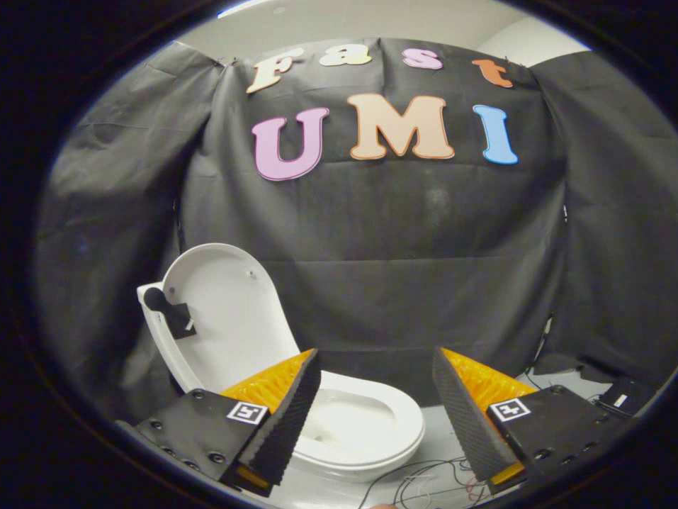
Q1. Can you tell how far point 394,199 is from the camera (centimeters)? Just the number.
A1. 69.9

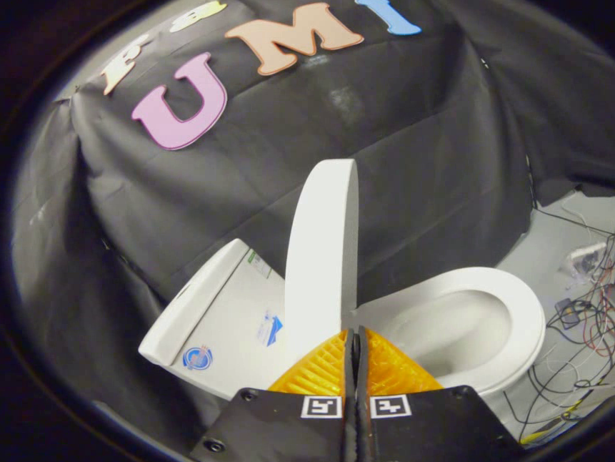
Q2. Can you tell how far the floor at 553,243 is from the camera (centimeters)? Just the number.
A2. 53.8

